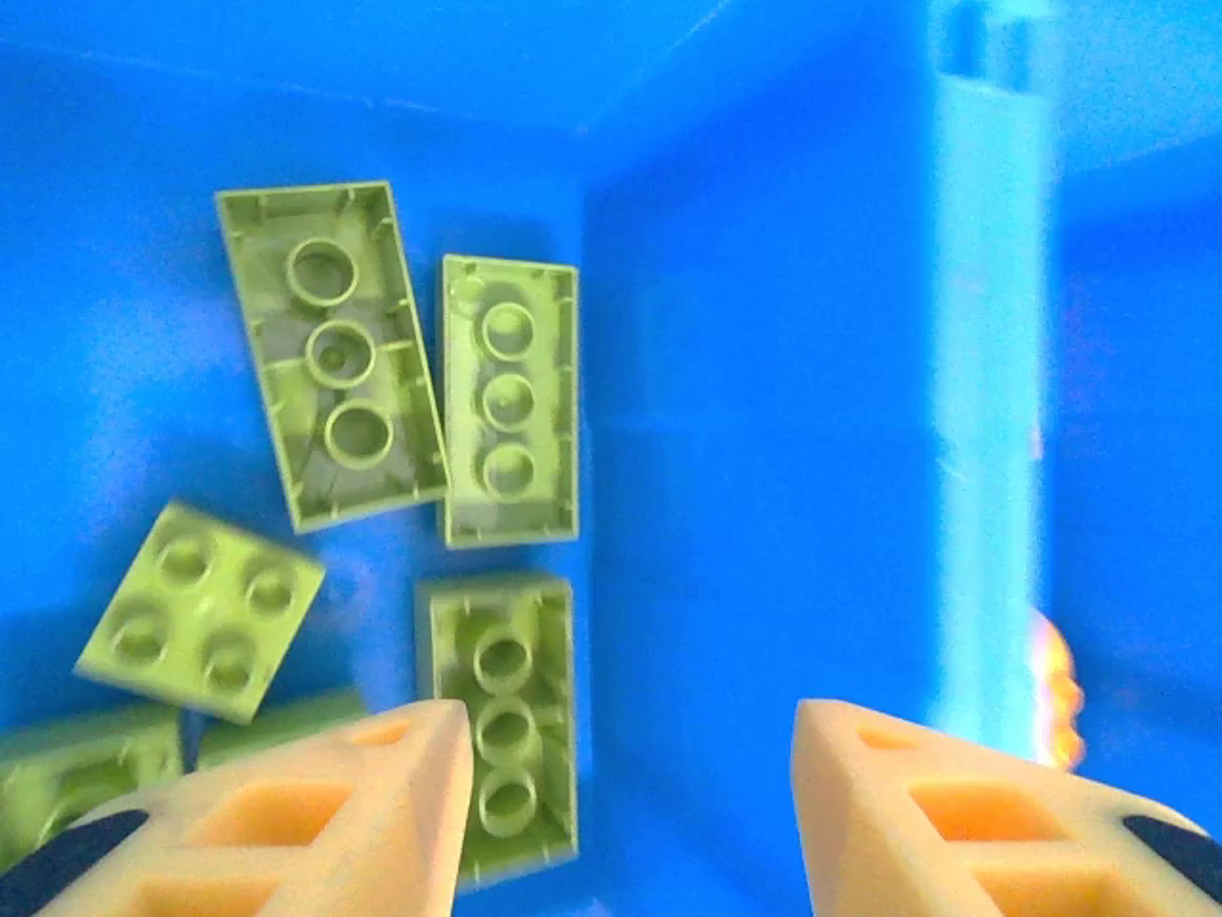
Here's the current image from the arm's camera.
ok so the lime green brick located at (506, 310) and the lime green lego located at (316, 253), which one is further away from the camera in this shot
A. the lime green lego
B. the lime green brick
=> B
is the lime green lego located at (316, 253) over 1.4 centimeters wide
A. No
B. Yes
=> B
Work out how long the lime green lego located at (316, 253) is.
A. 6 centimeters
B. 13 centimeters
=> A
